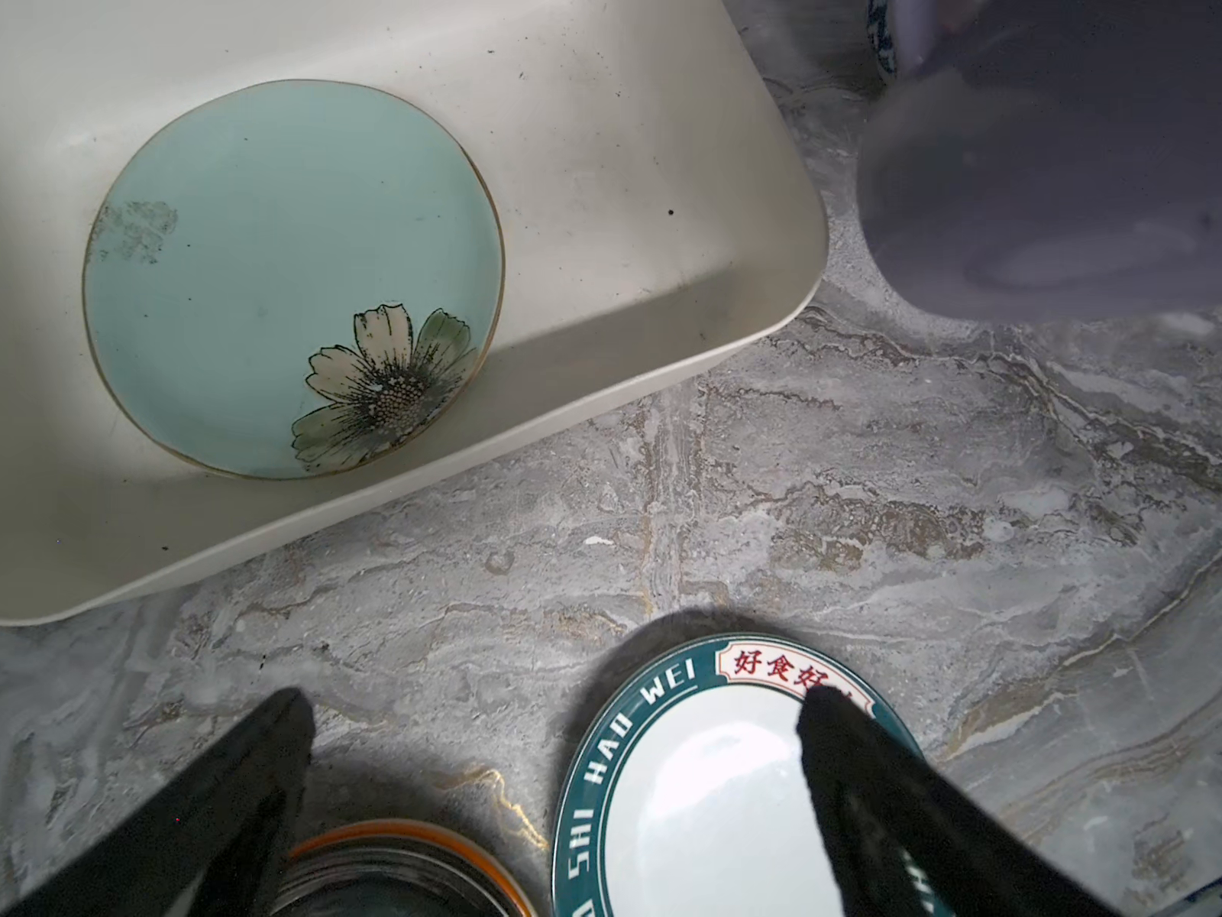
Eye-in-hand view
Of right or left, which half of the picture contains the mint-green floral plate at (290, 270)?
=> Left.
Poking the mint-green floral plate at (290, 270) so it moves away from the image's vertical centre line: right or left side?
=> Right.
